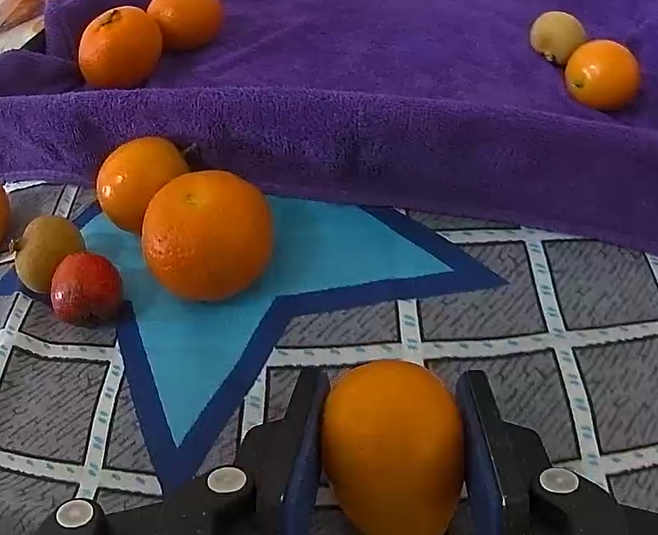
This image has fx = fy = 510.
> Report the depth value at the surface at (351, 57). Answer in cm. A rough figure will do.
The camera is 22 centimeters from the surface at (351, 57).
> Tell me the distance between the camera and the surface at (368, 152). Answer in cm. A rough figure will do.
Estimated at 15 centimeters.
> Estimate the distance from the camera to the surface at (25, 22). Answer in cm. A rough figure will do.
It's roughly 33 centimeters from the lens.
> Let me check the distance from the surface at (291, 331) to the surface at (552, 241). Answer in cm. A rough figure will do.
About 9 centimeters.
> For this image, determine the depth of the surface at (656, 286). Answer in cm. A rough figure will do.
Depth: 14 centimeters.
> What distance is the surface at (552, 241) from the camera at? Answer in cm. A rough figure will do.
Roughly 15 centimeters.
